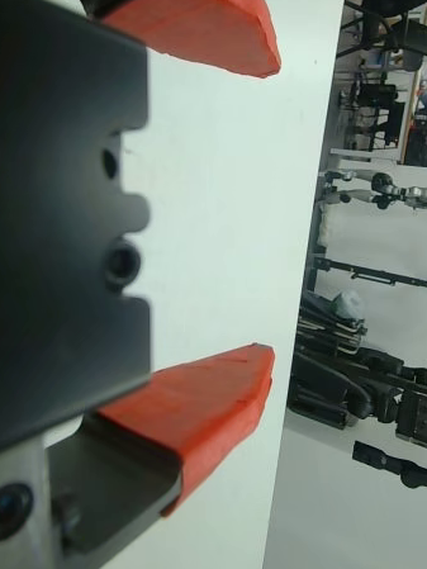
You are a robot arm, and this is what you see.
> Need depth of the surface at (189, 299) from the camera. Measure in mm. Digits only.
329
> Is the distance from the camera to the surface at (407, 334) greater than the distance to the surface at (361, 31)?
yes
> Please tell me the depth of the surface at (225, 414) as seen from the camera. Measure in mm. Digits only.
101
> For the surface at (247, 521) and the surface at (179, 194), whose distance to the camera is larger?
surface at (247, 521)
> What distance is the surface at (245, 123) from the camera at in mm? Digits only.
339
